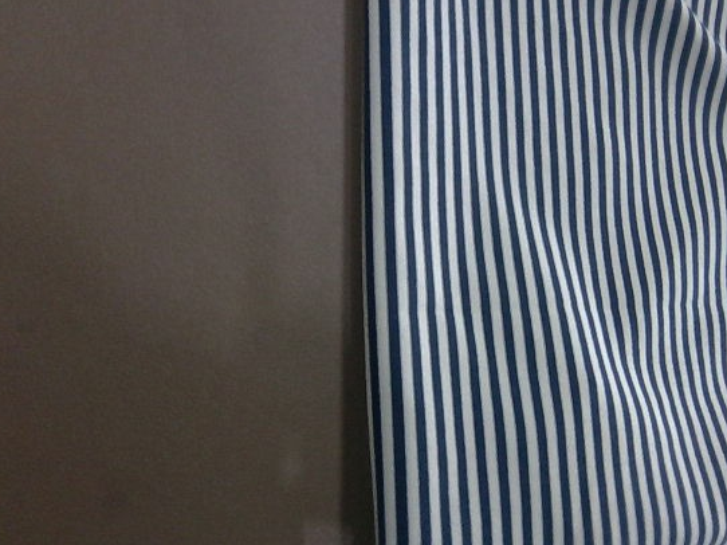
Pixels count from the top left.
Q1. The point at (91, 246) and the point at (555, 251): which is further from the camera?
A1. point at (555, 251)

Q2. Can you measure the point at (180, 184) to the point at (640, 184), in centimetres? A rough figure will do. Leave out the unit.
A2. 16

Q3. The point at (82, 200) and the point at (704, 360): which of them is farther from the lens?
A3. point at (704, 360)

